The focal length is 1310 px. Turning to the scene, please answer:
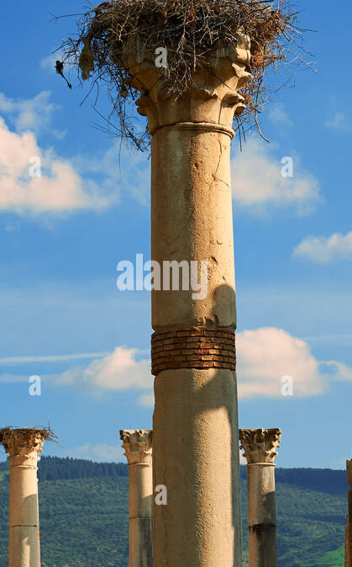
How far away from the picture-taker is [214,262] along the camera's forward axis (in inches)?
576

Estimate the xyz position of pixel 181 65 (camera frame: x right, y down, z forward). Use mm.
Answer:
(57, -2480, 14982)

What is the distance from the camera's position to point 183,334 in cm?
1441

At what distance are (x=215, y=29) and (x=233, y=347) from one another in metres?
3.67

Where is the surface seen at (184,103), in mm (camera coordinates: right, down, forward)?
(96, -2059, 15042)

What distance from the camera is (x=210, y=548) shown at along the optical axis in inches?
543

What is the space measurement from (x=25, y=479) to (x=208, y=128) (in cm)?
1594

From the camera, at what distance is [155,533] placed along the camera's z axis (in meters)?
14.3

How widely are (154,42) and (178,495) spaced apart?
5.20 metres

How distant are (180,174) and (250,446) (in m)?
15.3

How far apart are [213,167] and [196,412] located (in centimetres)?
283

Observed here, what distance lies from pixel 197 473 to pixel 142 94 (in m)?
4.52

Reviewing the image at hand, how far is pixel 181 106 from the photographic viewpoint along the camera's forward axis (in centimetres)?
1506

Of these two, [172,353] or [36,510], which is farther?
[36,510]

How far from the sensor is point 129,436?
1240 inches

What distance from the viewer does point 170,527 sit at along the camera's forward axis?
548 inches

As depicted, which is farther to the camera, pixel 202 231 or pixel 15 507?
pixel 15 507

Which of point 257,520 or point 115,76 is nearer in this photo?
point 115,76

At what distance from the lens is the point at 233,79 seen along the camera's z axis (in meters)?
15.3

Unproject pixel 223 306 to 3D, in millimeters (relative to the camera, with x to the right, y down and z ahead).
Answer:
(522, 257, 14567)

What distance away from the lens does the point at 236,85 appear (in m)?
15.4
